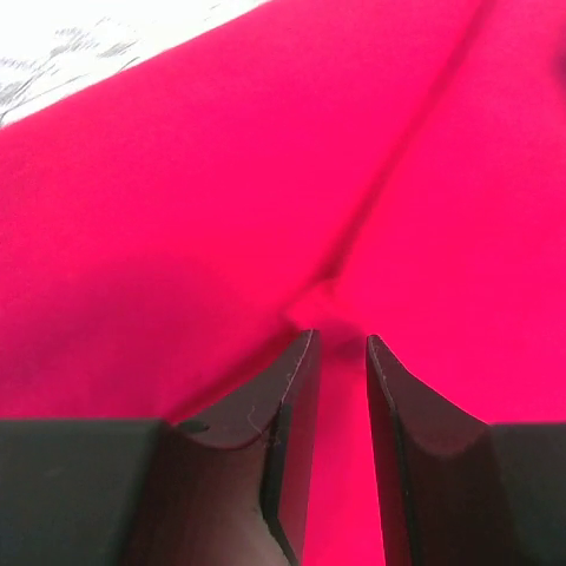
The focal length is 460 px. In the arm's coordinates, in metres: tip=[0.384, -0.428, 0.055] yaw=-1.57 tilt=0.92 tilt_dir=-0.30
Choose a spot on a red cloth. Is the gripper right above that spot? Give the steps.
Red cloth: pixel (421, 173)
Going straight down, the gripper lands at: (315, 335)
Gap right in the image ≈ 0.042 m
Gap up in the image ≈ 0.062 m
Image right, in the arm's axes = (cos(yaw), sin(yaw)) = (cos(-1.57), sin(-1.57)) = (0.001, -1.000)
Image up, in the arm's axes = (-sin(yaw), cos(yaw)) = (1.000, 0.001)
Move = gap right × image right + gap up × image up = 0.042 × (0.001, -1.000) + 0.062 × (1.000, 0.001) = (0.062, -0.042) m
New position = tip + move = (0.384, -0.428) + (0.062, -0.042) = (0.446, -0.470) m
Distance to move = √(0.062² + (-0.042)²) = 0.075 m
Lined up (within 0.02 m)? 0.075 ≥ 0.02, so no
